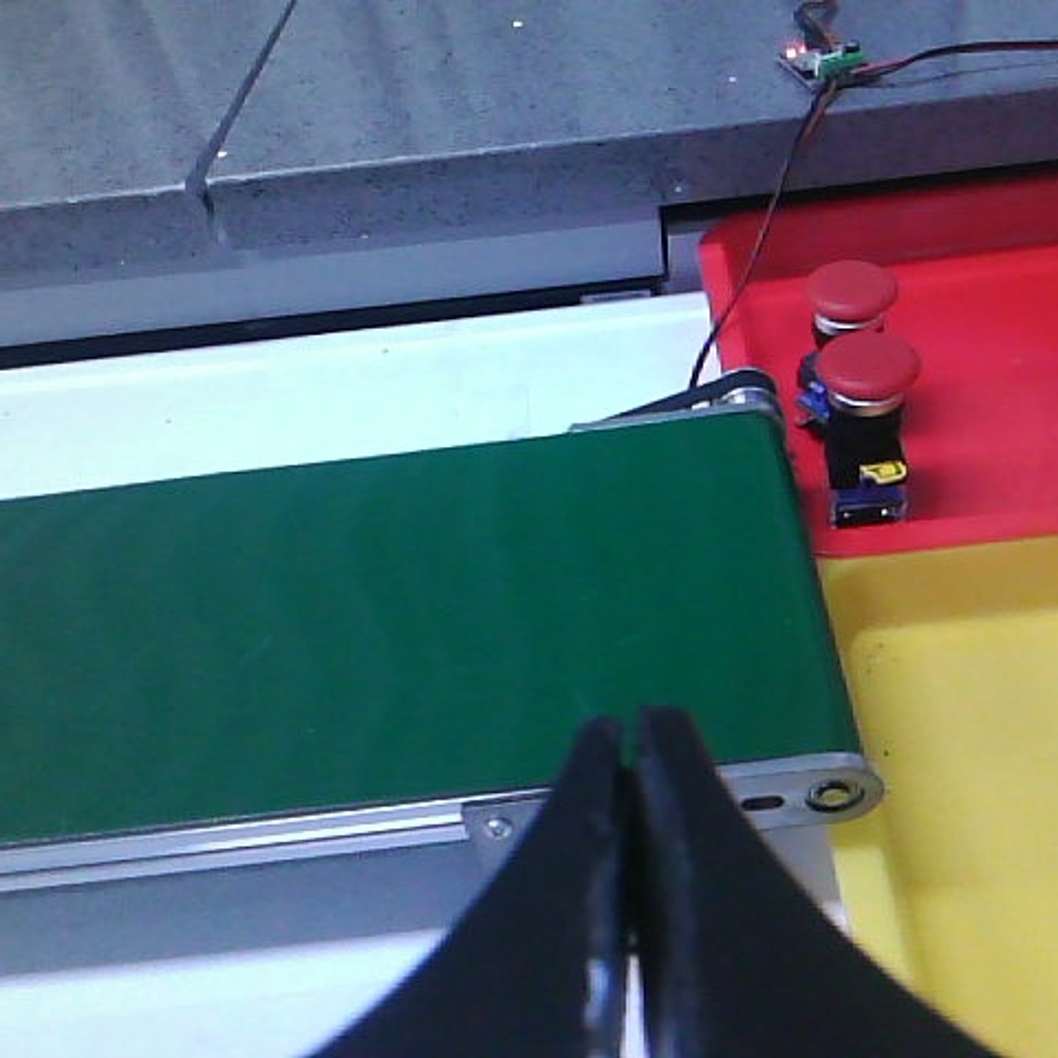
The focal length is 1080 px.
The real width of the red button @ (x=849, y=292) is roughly 3.5 cm.
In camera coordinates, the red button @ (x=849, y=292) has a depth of 43.6 cm.
